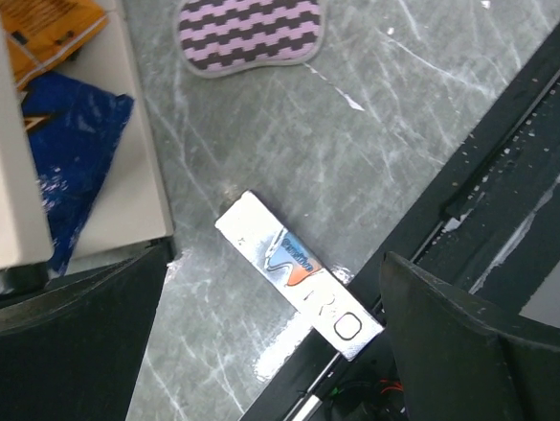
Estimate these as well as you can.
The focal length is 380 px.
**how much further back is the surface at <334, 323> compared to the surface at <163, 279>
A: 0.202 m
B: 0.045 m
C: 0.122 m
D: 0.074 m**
A

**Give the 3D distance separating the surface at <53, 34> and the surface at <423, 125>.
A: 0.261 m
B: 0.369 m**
B

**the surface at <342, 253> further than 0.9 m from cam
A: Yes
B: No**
B

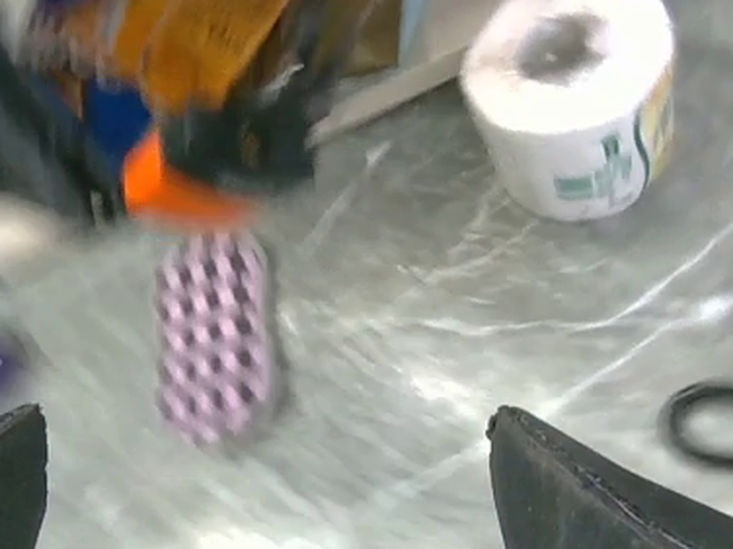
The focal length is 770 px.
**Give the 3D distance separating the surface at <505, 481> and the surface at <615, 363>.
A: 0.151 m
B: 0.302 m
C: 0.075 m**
B

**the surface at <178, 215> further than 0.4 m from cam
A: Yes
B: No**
B

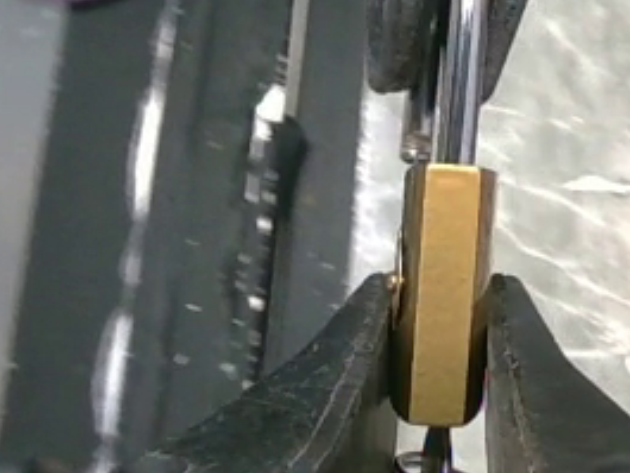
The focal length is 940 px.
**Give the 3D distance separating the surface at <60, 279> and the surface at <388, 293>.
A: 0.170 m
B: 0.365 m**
B

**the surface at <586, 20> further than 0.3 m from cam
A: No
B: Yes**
B

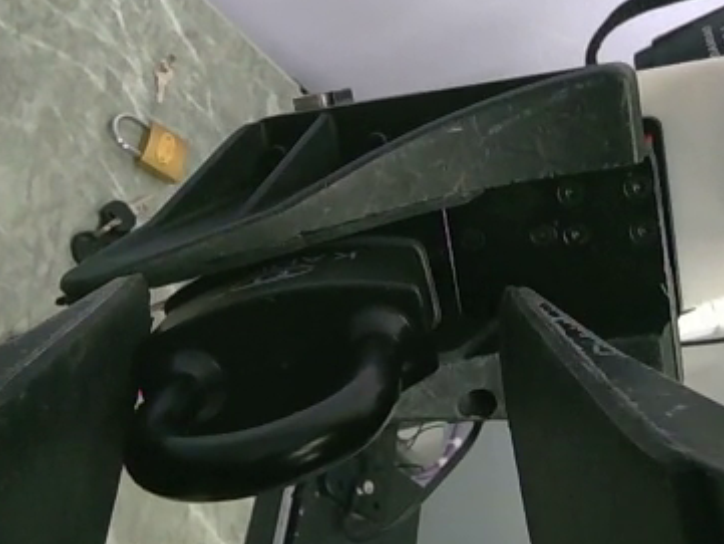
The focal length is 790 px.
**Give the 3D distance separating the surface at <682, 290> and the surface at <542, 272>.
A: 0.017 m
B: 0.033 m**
B

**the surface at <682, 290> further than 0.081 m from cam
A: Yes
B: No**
A

